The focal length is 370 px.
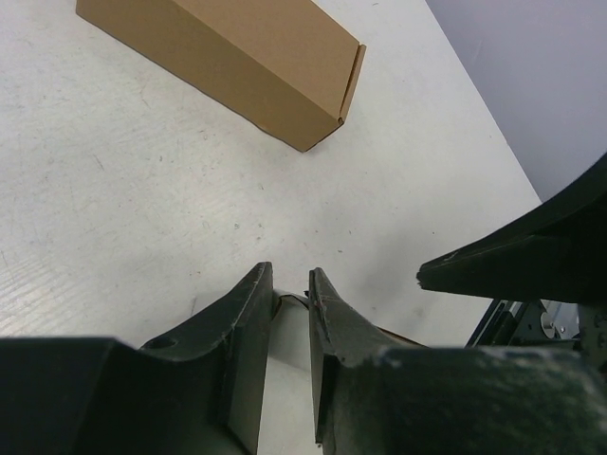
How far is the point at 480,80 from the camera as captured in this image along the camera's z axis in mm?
563

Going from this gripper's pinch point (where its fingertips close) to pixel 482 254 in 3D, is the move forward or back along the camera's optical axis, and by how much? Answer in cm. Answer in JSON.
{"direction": "forward", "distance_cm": 2.1}

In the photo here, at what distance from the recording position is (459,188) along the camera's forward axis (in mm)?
417

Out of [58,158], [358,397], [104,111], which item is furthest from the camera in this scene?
[104,111]

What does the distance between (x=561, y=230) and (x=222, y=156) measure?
202 millimetres

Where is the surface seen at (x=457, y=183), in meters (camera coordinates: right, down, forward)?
(0.176, -0.055, 0.419)

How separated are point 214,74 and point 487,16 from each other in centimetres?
46.7

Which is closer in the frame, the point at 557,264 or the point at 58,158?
the point at 557,264

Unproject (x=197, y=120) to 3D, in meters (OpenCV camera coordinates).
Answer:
(-0.072, -0.077, 0.258)

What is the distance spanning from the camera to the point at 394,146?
374 millimetres

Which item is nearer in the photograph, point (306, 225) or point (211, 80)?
point (211, 80)

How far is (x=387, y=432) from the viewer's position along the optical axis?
0.03 metres

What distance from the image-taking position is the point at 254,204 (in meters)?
0.26

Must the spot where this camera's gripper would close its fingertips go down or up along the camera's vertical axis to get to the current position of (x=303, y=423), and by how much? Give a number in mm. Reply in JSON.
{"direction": "down", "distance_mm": 106}

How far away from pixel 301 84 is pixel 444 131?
0.824 feet

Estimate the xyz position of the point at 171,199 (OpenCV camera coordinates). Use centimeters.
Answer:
(-8.1, -2.0, 23.2)

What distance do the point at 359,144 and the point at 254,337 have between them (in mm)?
278

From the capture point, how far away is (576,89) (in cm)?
49.2

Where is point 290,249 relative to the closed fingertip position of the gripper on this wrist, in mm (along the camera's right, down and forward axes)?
(-3, -4, 121)

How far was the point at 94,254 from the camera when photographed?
20.0 centimetres

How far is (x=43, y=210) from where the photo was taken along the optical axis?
192 millimetres

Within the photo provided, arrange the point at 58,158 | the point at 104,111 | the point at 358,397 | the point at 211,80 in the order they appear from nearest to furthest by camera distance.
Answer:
the point at 358,397 < the point at 58,158 < the point at 104,111 < the point at 211,80

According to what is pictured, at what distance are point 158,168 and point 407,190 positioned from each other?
0.769ft

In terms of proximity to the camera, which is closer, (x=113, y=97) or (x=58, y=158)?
(x=58, y=158)

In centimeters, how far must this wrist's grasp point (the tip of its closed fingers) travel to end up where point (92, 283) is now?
11.5

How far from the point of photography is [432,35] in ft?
1.59

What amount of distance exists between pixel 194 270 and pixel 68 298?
0.07 m
